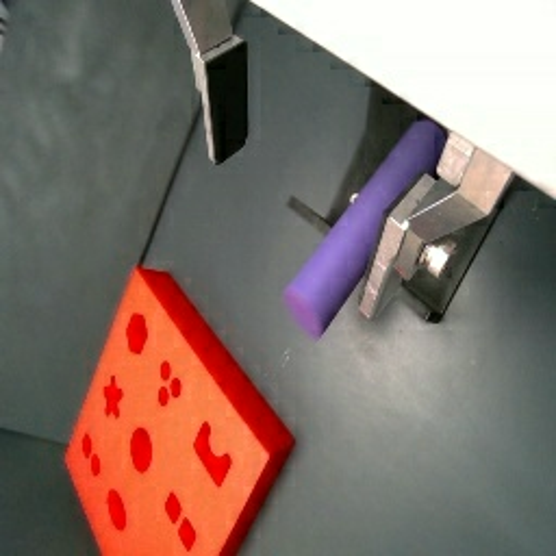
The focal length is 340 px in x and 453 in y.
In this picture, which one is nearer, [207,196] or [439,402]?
[439,402]

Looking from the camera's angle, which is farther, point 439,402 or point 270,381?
point 270,381

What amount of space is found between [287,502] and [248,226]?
21.6cm

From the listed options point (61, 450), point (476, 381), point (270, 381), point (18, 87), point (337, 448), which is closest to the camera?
point (476, 381)

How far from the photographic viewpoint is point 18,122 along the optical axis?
0.390 metres

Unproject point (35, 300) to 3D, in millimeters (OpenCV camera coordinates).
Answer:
(-314, 20, 449)

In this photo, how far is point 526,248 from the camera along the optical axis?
0.245 meters

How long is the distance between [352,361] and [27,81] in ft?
1.382

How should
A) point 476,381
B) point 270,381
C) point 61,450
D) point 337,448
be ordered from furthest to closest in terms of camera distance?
point 61,450 > point 270,381 > point 337,448 > point 476,381

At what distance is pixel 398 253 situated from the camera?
0.375 feet

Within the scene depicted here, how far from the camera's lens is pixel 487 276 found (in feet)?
0.840

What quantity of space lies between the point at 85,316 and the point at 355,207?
1.315 ft

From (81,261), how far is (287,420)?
0.314m

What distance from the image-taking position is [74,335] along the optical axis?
0.472 meters

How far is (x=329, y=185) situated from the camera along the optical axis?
12.98 inches

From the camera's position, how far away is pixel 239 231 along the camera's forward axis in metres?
0.382

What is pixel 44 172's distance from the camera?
408mm

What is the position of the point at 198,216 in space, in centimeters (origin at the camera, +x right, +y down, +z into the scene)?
(-8.9, -5.9, 41.7)

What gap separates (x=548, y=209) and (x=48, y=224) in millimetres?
514

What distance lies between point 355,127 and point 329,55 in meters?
0.067

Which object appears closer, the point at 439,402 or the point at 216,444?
the point at 439,402

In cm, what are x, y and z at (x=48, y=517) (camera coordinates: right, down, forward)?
(-29.2, 23.4, 44.2)

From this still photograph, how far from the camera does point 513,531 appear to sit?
0.781 feet
